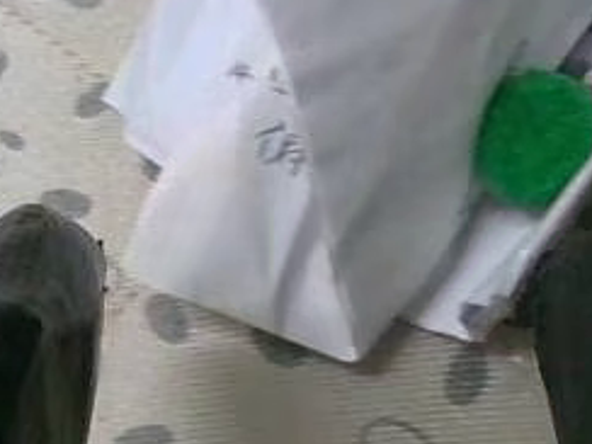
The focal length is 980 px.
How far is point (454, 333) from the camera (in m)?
0.134
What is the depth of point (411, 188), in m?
0.121
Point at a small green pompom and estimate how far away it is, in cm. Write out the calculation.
Position in the image: (544, 122)
Edges: (494, 196), (572, 79)
Span in the image = sqrt((572 - 494)^2 + (196 - 79)^2) = 141 px
Actual span: about 1.7 cm
Distance from the camera = focal length * actual span / span in the image = 980 * 1.7 / 141 = 11.8 cm
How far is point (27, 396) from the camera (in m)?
0.072
